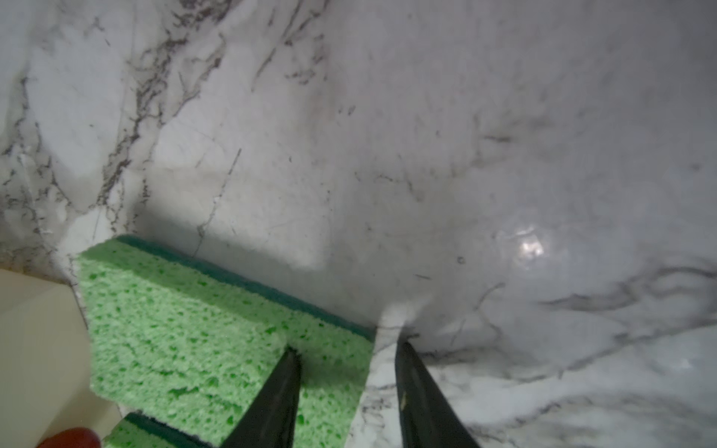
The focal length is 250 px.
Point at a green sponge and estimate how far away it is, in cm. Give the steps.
Position in the image: (217, 338)
Endpoints: (84, 306), (355, 411)
Size in the image = √((355 − 84)² + (411 − 306)²) = 291 px
Actual size ≈ 11.3 cm
Distance = focal length × actual size ÷ size in the image = 250 × 11.3 ÷ 291 = 9.7 cm
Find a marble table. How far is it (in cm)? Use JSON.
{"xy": [526, 248], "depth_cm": 7.0}
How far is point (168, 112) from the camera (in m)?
0.087
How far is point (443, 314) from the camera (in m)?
0.083
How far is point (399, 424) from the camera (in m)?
0.104
